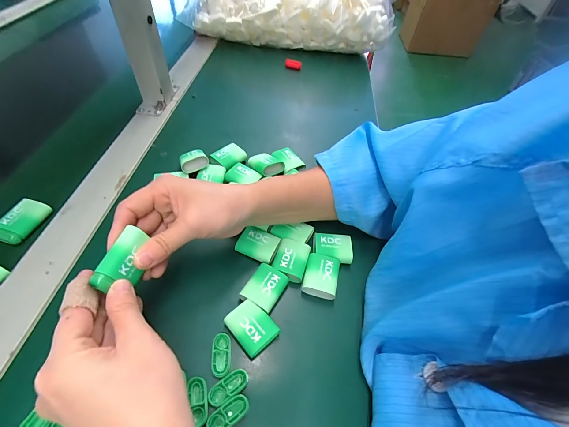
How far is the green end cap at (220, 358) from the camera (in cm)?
24.7
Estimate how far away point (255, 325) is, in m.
0.252
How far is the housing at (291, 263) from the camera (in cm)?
30.8
